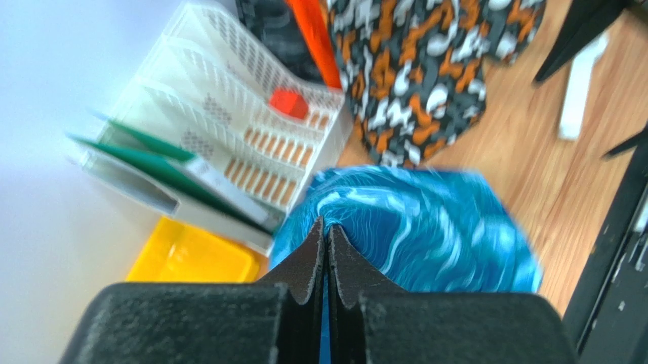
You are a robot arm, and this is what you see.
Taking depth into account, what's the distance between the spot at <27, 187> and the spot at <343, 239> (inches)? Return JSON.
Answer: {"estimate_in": 22.4}
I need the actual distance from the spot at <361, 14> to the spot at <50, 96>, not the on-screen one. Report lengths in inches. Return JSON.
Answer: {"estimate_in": 17.9}
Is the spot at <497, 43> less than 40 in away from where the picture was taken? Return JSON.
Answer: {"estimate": true}
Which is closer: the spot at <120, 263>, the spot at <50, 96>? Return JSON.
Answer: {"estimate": "spot at <50, 96>"}
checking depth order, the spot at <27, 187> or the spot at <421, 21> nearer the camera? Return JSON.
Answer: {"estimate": "spot at <27, 187>"}
